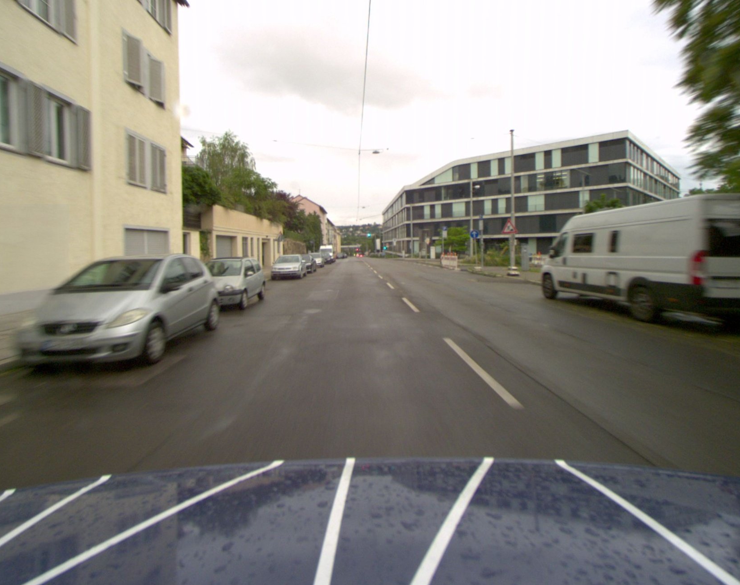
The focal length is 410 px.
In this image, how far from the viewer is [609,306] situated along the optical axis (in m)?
9.96

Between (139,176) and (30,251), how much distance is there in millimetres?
5592

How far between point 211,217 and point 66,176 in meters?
11.4

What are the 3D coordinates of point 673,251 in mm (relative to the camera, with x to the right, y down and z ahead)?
(5534, -785, 7703)

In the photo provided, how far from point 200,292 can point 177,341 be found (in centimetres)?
114

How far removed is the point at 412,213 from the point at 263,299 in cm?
6487

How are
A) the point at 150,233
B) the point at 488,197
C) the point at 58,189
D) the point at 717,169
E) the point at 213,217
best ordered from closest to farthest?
the point at 717,169 → the point at 58,189 → the point at 150,233 → the point at 213,217 → the point at 488,197

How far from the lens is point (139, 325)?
17.8 ft

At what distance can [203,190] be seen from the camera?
20181 millimetres

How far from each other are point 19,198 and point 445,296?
422 inches

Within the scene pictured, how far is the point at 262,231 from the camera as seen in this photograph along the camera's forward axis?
110 feet

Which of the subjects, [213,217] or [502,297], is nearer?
[502,297]

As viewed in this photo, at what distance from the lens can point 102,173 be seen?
39.4 ft

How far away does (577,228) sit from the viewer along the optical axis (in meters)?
11.1

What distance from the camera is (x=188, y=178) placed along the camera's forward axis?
1909 centimetres

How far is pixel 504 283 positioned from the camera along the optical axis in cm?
1526

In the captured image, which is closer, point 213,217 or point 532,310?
point 532,310

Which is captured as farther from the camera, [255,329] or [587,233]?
[587,233]

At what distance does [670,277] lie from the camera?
7.93 meters

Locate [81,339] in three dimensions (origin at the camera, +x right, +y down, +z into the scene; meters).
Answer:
(-3.67, 0.59, 5.08)

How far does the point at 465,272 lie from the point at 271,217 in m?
20.6

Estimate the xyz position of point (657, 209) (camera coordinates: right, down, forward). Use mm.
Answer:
(5600, -1648, 8158)

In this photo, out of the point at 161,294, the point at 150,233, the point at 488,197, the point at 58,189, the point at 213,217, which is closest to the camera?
the point at 161,294
